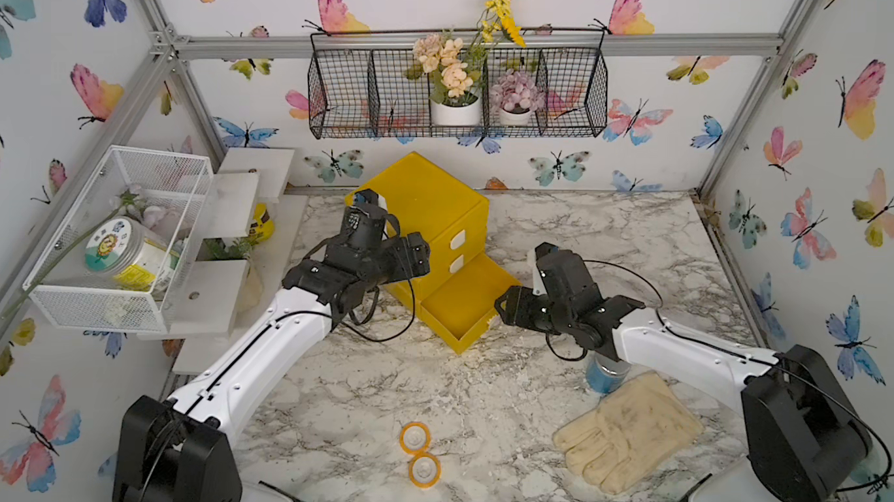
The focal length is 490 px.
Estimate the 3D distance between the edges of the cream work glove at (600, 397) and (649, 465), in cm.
12.9
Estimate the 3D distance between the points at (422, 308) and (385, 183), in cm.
25.2
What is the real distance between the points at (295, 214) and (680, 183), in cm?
96.3
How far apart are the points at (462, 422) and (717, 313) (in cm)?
58.0
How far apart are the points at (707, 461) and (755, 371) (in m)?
0.455
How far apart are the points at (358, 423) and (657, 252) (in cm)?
74.5
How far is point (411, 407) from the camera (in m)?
0.896
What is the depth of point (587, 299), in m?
0.696
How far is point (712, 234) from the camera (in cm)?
119.8
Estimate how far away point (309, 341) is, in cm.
54.9
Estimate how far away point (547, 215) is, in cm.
119.3
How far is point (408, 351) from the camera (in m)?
0.964
